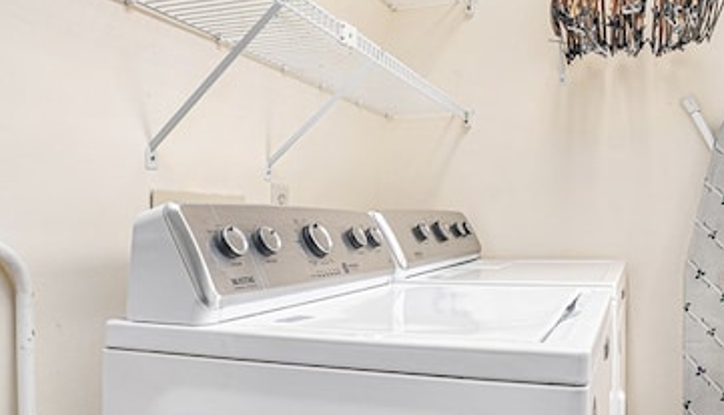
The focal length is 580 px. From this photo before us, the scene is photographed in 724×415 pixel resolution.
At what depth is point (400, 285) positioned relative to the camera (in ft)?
4.80

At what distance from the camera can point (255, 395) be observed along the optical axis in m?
0.85

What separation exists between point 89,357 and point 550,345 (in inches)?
34.6

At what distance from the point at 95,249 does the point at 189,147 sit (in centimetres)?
35

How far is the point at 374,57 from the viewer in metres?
1.46

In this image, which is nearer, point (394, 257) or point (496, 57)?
point (394, 257)

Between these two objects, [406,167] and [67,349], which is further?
[406,167]

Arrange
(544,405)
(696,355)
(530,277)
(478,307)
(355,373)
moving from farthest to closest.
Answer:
(696,355), (530,277), (478,307), (355,373), (544,405)

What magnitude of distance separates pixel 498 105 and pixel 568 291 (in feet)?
4.25

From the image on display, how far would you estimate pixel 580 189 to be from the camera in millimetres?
2181

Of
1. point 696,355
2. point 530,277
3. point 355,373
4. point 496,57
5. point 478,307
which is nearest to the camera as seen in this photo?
point 355,373

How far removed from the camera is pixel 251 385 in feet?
2.81

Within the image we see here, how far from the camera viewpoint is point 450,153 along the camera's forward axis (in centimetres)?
242

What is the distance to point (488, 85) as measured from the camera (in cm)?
237

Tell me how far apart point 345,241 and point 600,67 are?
1401 millimetres

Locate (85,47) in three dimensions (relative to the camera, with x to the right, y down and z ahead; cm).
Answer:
(-49, -29, 119)

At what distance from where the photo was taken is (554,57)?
2.25 m

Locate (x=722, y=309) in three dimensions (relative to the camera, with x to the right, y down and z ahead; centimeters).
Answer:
(127, 36, 185)

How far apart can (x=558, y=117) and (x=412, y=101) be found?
0.59 m

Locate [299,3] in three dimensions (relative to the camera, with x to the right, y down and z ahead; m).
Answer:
(-0.11, -0.40, 1.21)

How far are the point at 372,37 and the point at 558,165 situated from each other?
92 centimetres

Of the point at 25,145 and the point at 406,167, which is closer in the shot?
the point at 25,145

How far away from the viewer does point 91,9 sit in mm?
1201
